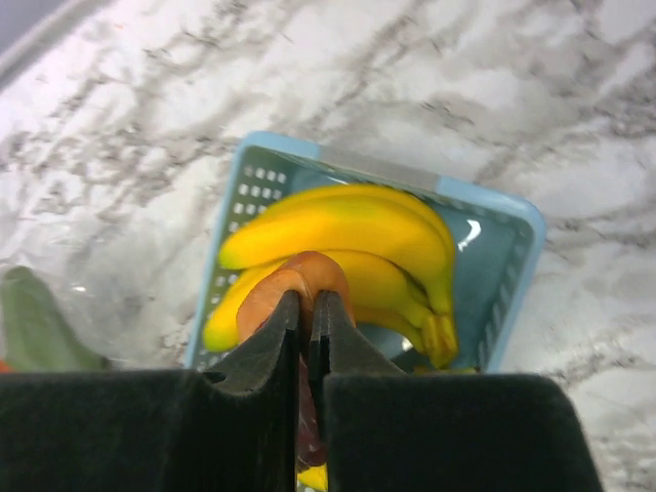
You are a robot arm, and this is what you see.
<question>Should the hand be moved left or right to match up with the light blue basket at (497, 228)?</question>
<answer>right</answer>
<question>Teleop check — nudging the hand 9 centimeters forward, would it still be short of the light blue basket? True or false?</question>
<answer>true</answer>
